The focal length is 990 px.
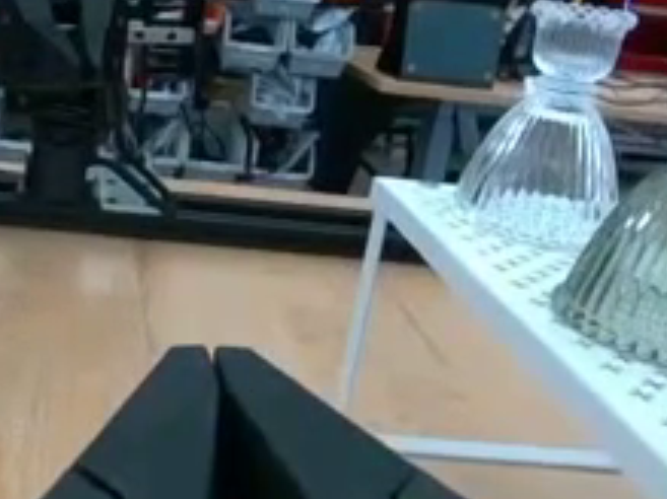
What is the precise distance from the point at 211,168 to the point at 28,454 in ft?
6.460

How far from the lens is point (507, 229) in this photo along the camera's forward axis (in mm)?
423

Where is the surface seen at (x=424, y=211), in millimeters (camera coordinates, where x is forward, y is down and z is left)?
(434, -16, -36)

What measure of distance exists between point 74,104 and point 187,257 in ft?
0.464

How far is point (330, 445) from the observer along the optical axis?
8.1cm

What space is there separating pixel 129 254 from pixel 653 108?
6.942 feet

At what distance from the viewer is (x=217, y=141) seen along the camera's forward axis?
2.444 m

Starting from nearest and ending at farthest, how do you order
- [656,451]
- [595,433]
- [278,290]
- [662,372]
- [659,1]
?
[656,451]
[595,433]
[662,372]
[278,290]
[659,1]

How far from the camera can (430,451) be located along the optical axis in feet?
1.705

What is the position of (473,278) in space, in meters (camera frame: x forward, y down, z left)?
(0.363, 0.010, -0.046)

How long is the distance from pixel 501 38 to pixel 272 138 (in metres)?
0.573

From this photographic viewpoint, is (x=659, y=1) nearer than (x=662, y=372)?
No

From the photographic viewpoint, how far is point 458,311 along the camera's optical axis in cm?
72.6

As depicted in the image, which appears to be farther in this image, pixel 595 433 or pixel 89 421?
pixel 89 421

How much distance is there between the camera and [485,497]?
49.2 cm

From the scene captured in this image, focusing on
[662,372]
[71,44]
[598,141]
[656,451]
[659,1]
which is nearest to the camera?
[656,451]

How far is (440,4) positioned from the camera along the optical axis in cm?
234.5

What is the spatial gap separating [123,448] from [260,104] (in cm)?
233.3

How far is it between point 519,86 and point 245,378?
8.097ft

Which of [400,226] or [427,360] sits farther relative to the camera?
[427,360]

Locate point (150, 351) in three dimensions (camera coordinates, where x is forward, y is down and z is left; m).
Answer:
(0.567, 0.059, 0.106)

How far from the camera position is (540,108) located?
42.6cm

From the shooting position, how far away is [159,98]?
2324 millimetres
